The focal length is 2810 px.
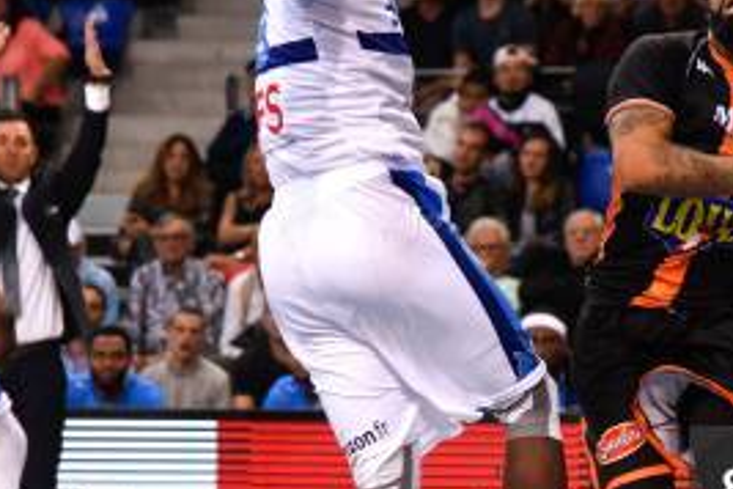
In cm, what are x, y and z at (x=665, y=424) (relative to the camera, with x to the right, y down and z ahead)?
(91, 55, 852)

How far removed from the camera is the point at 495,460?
13332mm

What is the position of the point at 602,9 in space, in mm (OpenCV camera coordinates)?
(1570, -1563, 18706)

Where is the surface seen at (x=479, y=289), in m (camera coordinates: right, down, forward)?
(0.32, 0.13, 7.91)

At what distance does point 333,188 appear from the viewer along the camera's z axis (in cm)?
785

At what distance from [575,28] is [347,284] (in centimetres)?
1138

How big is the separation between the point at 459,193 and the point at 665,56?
878 cm

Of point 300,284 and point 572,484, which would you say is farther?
point 572,484

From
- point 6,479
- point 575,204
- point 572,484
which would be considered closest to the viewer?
point 6,479

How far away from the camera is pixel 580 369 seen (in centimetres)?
875

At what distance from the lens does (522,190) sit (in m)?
17.1

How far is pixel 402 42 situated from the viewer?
26.7ft

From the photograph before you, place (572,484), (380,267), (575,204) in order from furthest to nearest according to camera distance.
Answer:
(575,204) → (572,484) → (380,267)

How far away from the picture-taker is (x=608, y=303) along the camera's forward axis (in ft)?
28.4

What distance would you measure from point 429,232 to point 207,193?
35.3 feet

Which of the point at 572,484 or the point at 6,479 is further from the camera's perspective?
the point at 572,484

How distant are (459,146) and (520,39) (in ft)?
6.53

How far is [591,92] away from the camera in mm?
17916

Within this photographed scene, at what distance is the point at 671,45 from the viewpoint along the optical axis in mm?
8471

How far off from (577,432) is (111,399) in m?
2.83

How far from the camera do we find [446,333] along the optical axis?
25.8 feet

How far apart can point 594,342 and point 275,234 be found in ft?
4.05

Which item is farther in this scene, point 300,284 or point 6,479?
point 300,284
